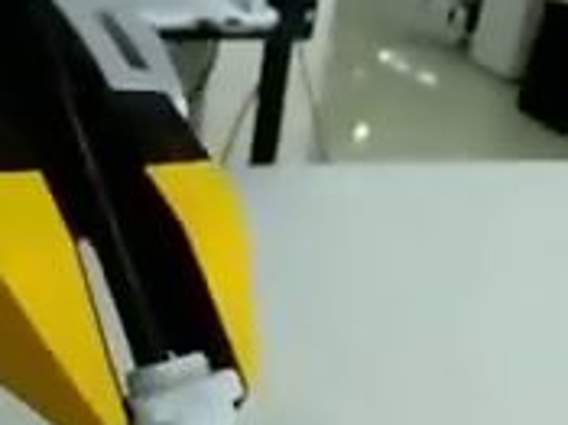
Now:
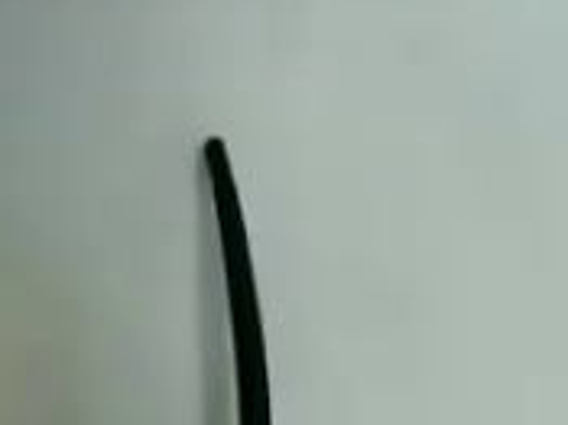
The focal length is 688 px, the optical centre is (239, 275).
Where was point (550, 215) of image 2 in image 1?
[343, 356]
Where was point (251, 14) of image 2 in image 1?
hidden
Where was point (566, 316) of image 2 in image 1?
[354, 393]
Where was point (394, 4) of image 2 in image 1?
[260, 269]
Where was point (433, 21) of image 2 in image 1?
[281, 275]
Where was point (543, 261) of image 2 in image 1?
[341, 374]
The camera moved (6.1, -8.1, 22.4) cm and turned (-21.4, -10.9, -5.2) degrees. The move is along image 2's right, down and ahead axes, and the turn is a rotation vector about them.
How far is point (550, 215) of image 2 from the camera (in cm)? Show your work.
Match in image 1: (343, 356)
Lens distortion: too large to triangulate
Estimated depth ≈ 18.8 cm
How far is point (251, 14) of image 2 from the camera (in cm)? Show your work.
Match in image 1: hidden, so can't triangulate
Estimated depth ≈ 23.0 cm
